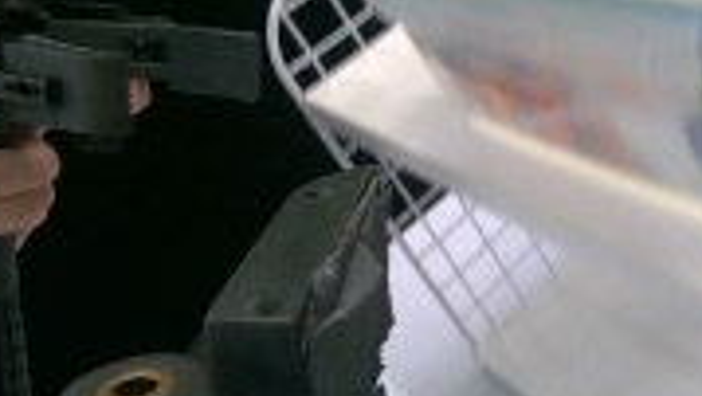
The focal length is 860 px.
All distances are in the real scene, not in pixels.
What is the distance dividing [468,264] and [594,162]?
0.353 metres

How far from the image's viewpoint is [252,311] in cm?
7.4

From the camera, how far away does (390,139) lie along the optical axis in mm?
339

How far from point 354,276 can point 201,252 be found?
121.6 cm

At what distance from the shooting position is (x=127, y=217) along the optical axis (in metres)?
1.224

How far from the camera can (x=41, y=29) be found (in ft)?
1.093

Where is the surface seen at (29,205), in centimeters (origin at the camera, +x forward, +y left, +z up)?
(34.5, 11.6, -0.3)

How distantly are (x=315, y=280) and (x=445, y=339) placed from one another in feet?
1.577

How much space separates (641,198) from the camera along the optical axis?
0.219 metres

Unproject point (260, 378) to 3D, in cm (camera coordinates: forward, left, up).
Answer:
(7.3, 0.7, -1.5)

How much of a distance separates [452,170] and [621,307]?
0.707 feet

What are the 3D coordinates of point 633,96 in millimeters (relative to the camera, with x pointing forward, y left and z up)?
(188, -65, 24)

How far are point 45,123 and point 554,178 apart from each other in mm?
150

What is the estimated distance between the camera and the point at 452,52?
26.8 centimetres

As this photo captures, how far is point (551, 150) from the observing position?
0.257 m

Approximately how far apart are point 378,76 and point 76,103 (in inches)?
6.39

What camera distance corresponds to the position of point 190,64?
1.078 feet

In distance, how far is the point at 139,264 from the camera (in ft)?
4.115
